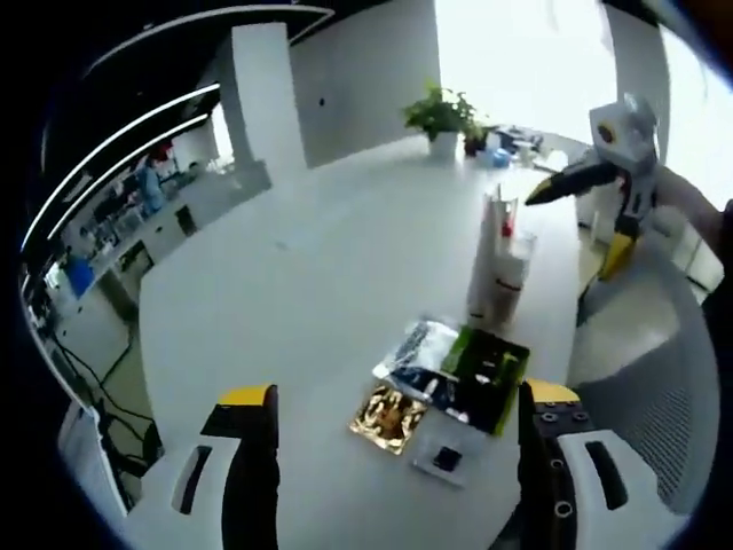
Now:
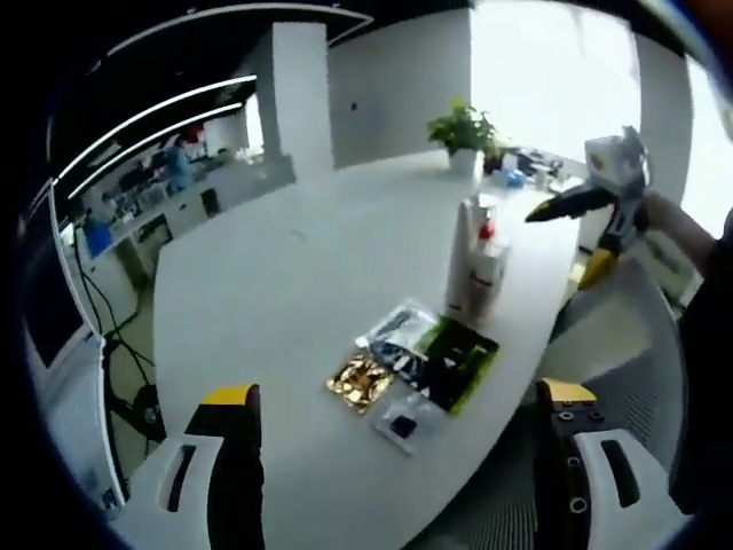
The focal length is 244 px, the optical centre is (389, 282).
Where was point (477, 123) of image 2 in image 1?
[454, 104]
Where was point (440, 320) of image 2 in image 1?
[462, 331]
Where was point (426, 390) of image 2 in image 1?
[464, 414]
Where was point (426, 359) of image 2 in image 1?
[457, 379]
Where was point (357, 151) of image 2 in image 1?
[330, 147]
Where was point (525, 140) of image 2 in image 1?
[501, 118]
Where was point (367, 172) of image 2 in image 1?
[344, 168]
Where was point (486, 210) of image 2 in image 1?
[505, 204]
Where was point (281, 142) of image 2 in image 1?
[251, 148]
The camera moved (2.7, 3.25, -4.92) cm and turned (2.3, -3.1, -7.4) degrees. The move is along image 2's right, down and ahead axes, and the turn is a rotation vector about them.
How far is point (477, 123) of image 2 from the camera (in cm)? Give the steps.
In image 1: (454, 104)
Lens distortion: too large to triangulate
Estimated depth ≈ 90.0 cm
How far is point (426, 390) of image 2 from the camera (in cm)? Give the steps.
In image 1: (464, 414)
Lens distortion: too large to triangulate
Estimated depth ≈ 25.6 cm
